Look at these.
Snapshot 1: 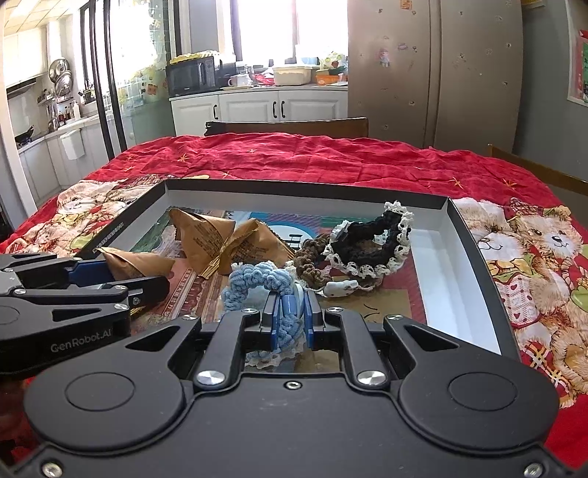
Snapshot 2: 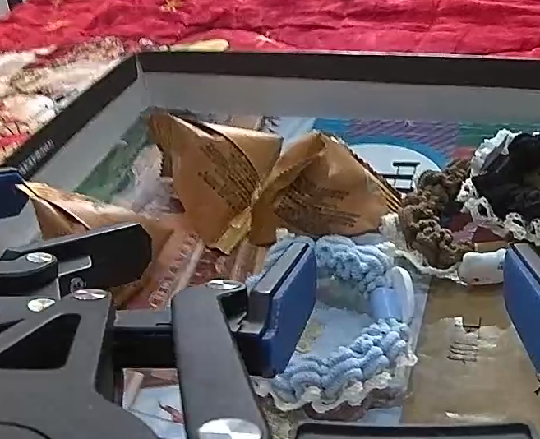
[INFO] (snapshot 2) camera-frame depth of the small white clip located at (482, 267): 20 cm.
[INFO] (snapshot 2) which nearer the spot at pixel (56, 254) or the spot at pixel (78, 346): The spot at pixel (78, 346).
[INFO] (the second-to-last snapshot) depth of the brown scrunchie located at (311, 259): 20 cm.
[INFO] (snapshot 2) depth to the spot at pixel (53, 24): 56 cm.
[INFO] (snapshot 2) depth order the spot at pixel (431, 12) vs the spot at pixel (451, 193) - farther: The spot at pixel (431, 12).
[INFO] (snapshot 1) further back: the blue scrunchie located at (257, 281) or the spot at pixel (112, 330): The blue scrunchie located at (257, 281).
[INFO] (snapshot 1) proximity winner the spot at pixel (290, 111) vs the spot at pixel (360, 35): The spot at pixel (360, 35).
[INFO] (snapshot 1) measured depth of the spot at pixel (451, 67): 95 cm.
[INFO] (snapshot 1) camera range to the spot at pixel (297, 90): 158 cm.
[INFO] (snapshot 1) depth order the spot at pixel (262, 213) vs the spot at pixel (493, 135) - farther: The spot at pixel (493, 135).
